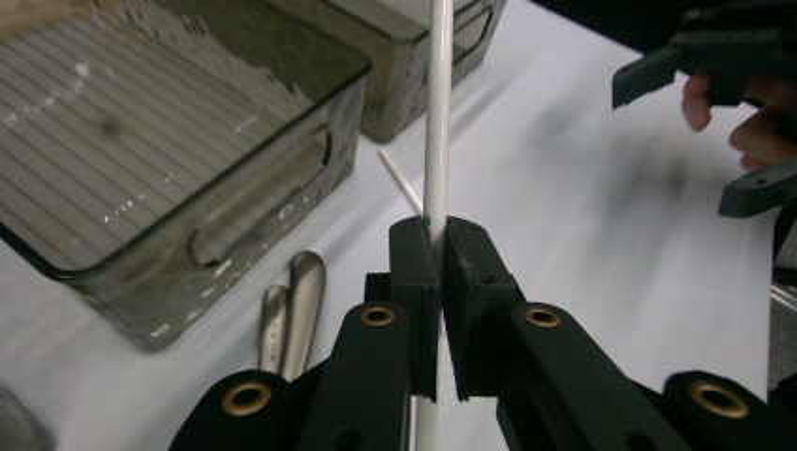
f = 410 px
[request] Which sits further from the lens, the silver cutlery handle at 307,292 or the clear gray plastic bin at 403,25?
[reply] clear gray plastic bin
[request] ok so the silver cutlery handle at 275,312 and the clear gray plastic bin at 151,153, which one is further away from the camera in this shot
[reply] clear gray plastic bin
